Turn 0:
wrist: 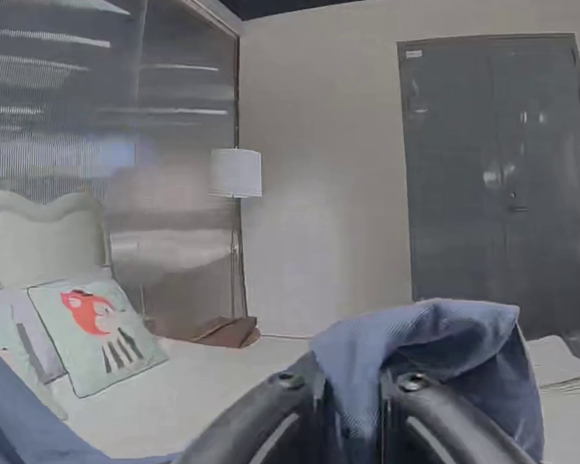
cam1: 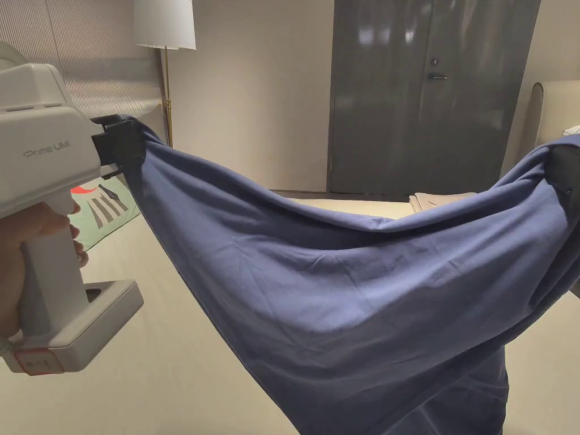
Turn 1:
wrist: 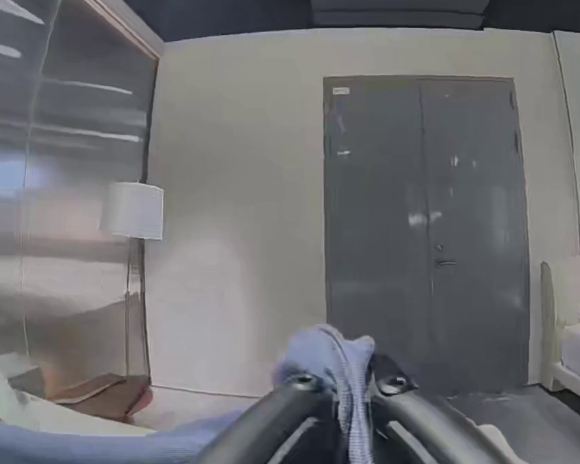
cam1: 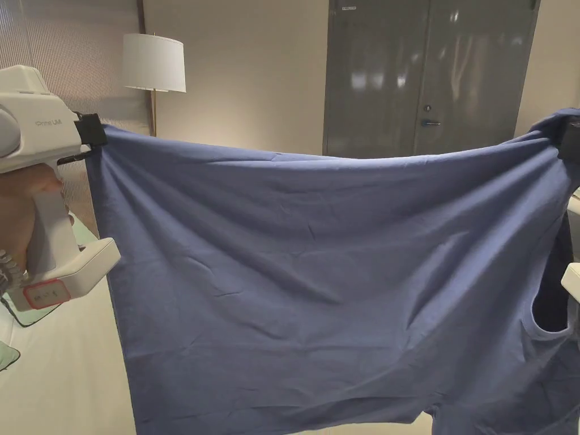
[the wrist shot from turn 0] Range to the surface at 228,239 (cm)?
Approx. 303 cm

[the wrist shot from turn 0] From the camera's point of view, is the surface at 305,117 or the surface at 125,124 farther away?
The surface at 305,117

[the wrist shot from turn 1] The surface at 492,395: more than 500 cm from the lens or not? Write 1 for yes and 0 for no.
0

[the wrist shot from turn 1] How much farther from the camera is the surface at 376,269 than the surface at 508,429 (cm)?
Approx. 73 cm

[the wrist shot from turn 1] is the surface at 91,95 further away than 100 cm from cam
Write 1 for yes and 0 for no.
1

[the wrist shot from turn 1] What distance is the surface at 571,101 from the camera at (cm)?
Approx. 231 cm

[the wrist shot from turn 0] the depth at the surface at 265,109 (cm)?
Approx. 314 cm

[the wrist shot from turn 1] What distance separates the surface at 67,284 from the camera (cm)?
Approx. 202 cm

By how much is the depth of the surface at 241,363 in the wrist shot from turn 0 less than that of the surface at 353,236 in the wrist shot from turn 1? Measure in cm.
121 cm

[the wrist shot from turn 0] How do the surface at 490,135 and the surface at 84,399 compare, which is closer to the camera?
The surface at 84,399

